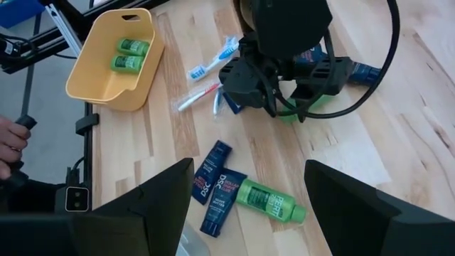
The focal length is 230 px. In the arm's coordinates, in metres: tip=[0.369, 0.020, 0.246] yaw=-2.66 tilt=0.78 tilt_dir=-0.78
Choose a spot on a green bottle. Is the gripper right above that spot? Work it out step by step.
Green bottle: pixel (275, 203)
Where the gripper would land: (285, 202)
Gap right in the image ≈ -0.013 m
Gap up in the image ≈ -0.002 m
Image right, in the arm's axes = (cos(yaw), sin(yaw)) = (cos(-2.66), sin(-2.66)) = (-0.886, -0.463)
Image up, in the arm's axes = (-sin(yaw), cos(yaw)) = (0.463, -0.886)
Move = gap right × image right + gap up × image up = -0.013 × (-0.886, -0.463) + (-0.002) × (0.463, -0.886) = (0.011, 0.008) m
Target = tip + move = (0.369, 0.020) + (0.011, 0.008) = (0.380, 0.028) m
Distance to move = √(0.011² + 0.008²) = 0.014 m
Lined up (within 0.02 m)? 0.014 < 0.02, so yes
